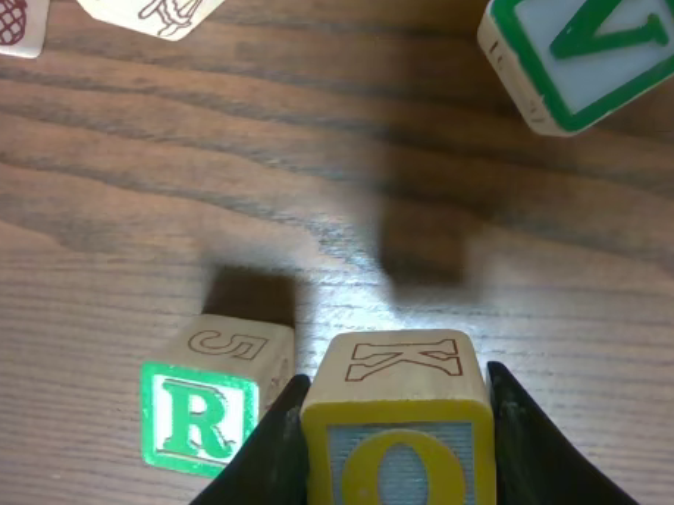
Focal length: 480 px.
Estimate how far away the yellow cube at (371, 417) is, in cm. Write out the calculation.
Real size ≈ 3.1 cm
Edge pixels: (301, 417), (492, 417)
Apparent size = 492 - 301 = 191 px
Distance = focal length · real size / apparent size = 480 · 3.1 / 191 = 7.8 cm
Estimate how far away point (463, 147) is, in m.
0.123
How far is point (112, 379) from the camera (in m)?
0.152
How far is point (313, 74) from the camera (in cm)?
12.3
